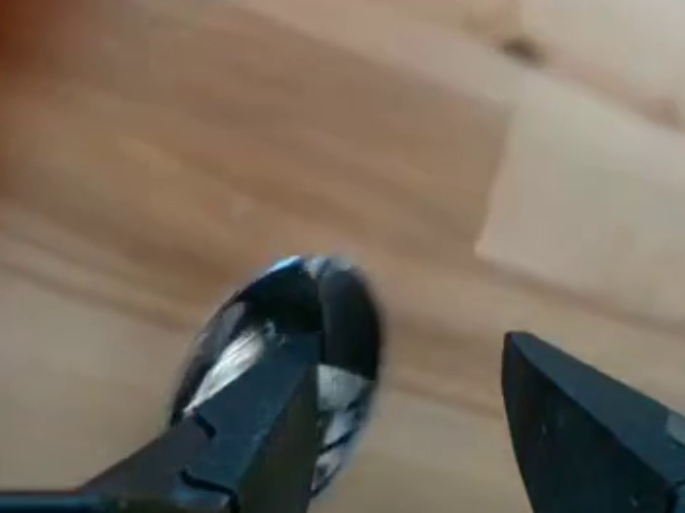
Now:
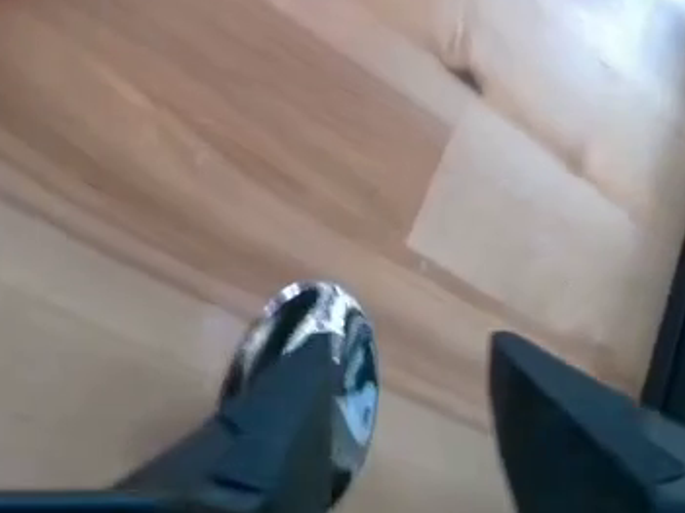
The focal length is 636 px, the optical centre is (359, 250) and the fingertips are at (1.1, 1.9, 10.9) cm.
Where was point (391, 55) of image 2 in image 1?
[426, 49]
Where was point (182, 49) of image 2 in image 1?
[201, 99]
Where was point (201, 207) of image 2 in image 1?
[248, 258]
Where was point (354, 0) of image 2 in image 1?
[376, 0]
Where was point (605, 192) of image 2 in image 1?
out of view
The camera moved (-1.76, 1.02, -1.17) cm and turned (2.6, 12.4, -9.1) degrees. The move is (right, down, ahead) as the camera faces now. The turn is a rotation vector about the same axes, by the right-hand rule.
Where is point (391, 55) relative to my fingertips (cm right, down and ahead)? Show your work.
Match in image 1: (426, 49)
Lens distortion: small
Corrected for the turn = (426, 49) rotated by (-2.6, -12.4, 9.1) degrees = (317, 83)
Parallax in x = 317 − 391 = -74 px
Pixels from centre = 317 − 359 = -42 px
Depth = (focal length × move right − pixels from centre × move ahead) / parallax = (636 × (-1.76) − (-42) × (-1.17)) / (-74) = (-1119.36 − 49.14) / (-74) = -1168.5 / (-74) = 15.8 cm
Right of the camera = (x − centre x) × depth / focal length = (391 − 359) × 15.8 / 636 = 0.8 cm
Down from the camera = (y − centre y) × depth / focal length = (55 − 250) × 15.8 / 636 = -4.8 cm
Offset = (right, down, depth) − fingertips = (0.8, -4.8, 15.8) − (1.1, 1.9, 10.9) = (-0.3, -6.7, 4.9) cm
Would the fingertips close on that exact spot? no
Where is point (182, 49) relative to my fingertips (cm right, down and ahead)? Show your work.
Match in image 1: (201, 99)
Lens distortion: small
Corrected for the turn = (201, 99) rotated by (-2.6, -12.4, 9.1) degrees = (74, 83)
Parallax in x = 74 − 182 = -108 px
Pixels from centre = 74 − 359 = -285 px
Depth = (focal length × move right − pixels from centre × move ahead) / parallax = (636 × (-1.76) − (-285) × (-1.17)) / (-108) = (-1119.36 − 333.45) / (-108) = -1452.81 / (-108) = 13.5 cm
Right of the camera = (x − centre x) × depth / focal length = (182 − 359) × 13.5 / 636 = -3.8 cm
Down from the camera = (y − centre y) × depth / focal length = (49 − 250) × 13.5 / 636 = -4.3 cm
Offset = (right, down, depth) − fingertips = (-3.8, -4.3, 13.5) − (1.1, 1.9, 10.9) = (-4.9, -6.2, 2.6) cm
Would the fingertips close on that exact spot? no
